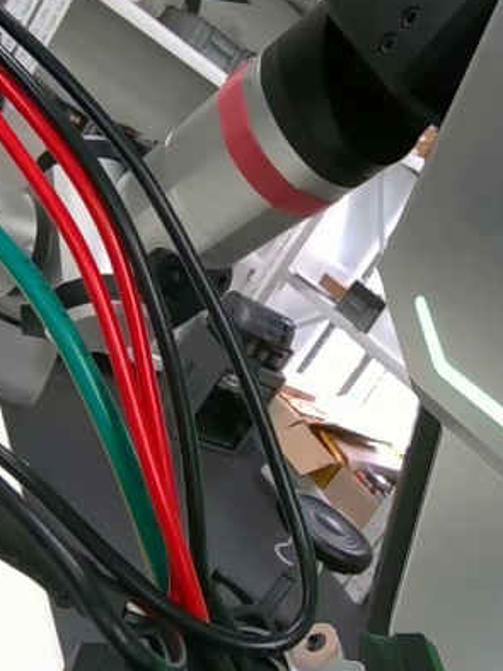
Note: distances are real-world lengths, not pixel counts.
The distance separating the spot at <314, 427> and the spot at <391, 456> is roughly 50.5cm.
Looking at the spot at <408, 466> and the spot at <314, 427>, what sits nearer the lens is the spot at <408, 466>.
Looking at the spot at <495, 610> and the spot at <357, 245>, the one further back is the spot at <357, 245>.
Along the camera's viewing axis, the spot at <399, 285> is 19.1cm out.
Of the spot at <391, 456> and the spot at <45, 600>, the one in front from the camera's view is the spot at <45, 600>.
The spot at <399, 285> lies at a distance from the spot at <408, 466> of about 5.9cm.
